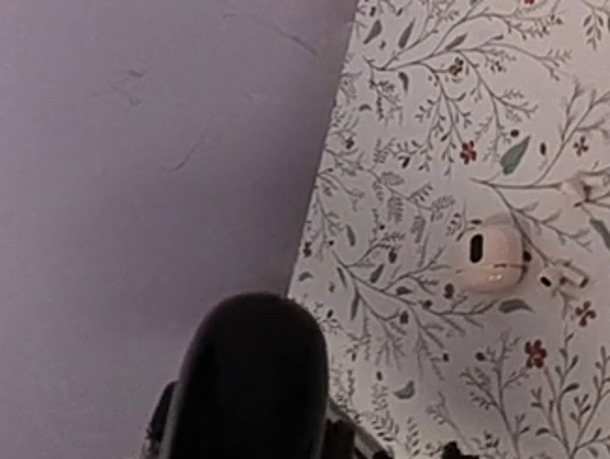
Judging by eye, point (173, 34) is 65 cm from the camera.
Between point (68, 424) and point (584, 23), the more distant from the lens is point (68, 424).
From where the picture was taken, point (330, 285) is about 62 cm away.
The camera's distance to point (521, 167) comes out to 42 cm.
Of the two, point (146, 257) and point (496, 388), the farther is point (146, 257).
Between point (584, 23) and point (173, 34), the distance is 44 cm.
The real-world distance between point (68, 424) and point (521, 167) is approximately 58 cm.
